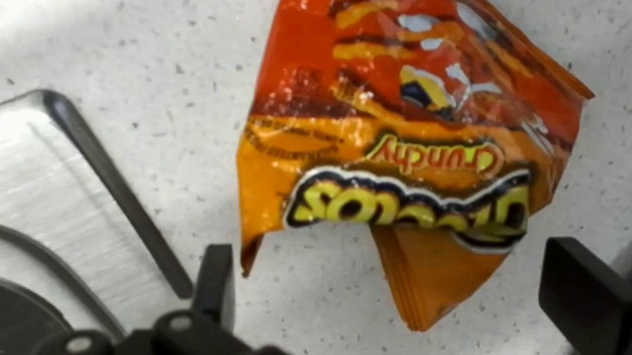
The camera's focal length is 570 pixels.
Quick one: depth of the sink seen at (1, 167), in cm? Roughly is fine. 18 centimeters
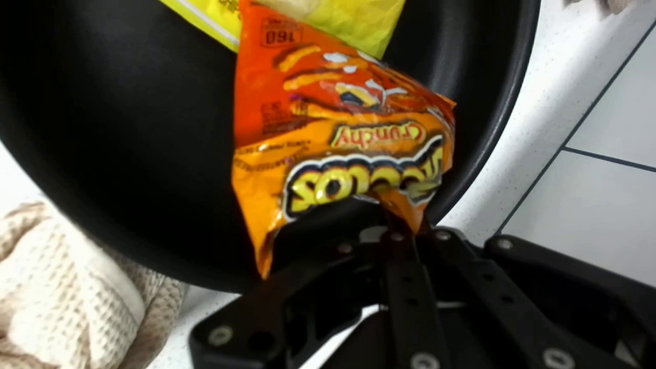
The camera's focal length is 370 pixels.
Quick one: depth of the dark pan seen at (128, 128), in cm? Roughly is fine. 18 centimeters
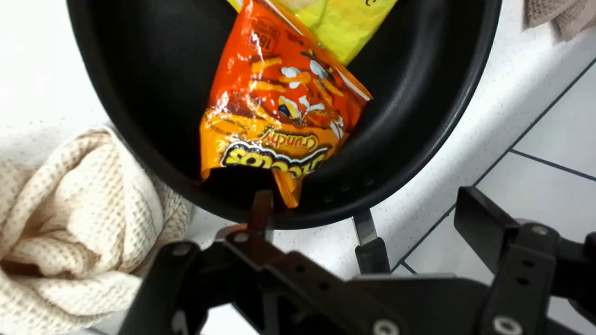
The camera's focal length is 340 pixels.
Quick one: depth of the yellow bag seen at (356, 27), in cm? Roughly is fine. 22 centimeters
